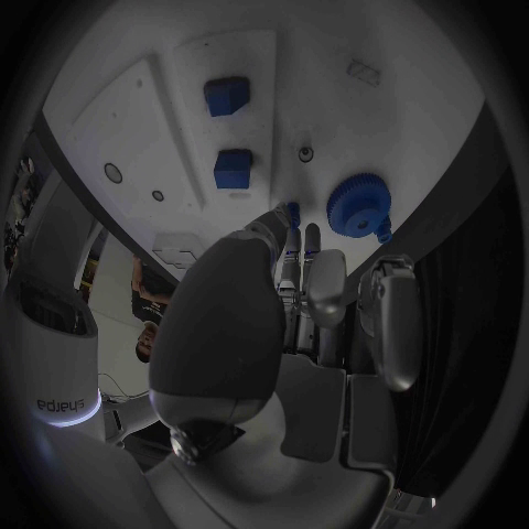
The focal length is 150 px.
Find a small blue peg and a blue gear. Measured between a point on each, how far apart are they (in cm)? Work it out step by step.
Small blue peg: pixel (291, 208), depth ≈ 12.7 cm
Blue gear: pixel (358, 205), depth ≈ 9.8 cm
Difference across the image ≈ 4.9 cm
Depth difference = 12.7 - 9.8 = 2.9 cm
Straight-line distance = √(difference across the image² + depth difference²) = √(4.9² + 2.9²) = 5.7 cm
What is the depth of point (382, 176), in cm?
9.1
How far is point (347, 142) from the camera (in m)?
0.079
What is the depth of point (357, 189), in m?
0.094
